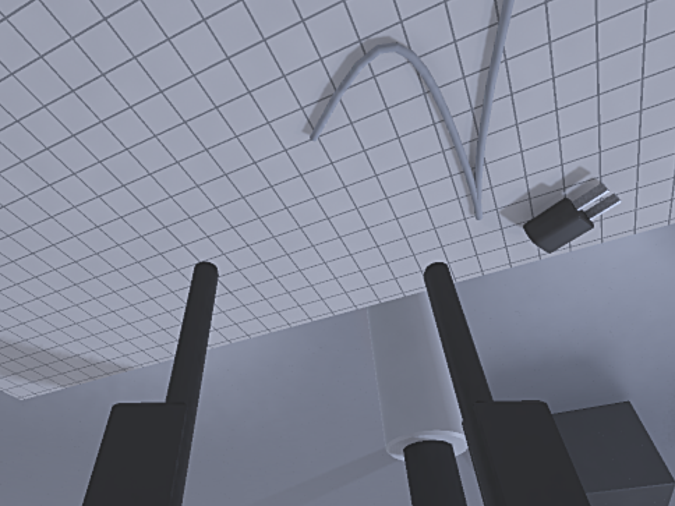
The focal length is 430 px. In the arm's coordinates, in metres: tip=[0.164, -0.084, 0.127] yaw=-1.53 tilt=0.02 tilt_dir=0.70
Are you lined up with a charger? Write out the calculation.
Charger: pixel (568, 219)
Spot straight below the gripper: (314, 118)
Offset right in the picture ≈ 0.142 m
Offset up in the picture ≈ -0.053 m
Picture right, in the arm's axes = (cos(yaw), sin(yaw)) = (cos(-1.53), sin(-1.53)) = (0.041, -0.999)
Picture up, in the arm's axes = (-sin(yaw), cos(yaw)) = (0.999, 0.041)
Move = offset right × picture right + offset up × picture up = 0.142 × (0.041, -0.999) + (-0.053) × (0.999, 0.041) = (-0.047, -0.144) m
Target = tip + move = (0.164, -0.084) + (-0.047, -0.144) = (0.117, -0.228) m
Distance to move = √((-0.047)² + (-0.144)²) = 0.151 m
Lined up (within 0.02 m)? 0.151 ≥ 0.02, so no
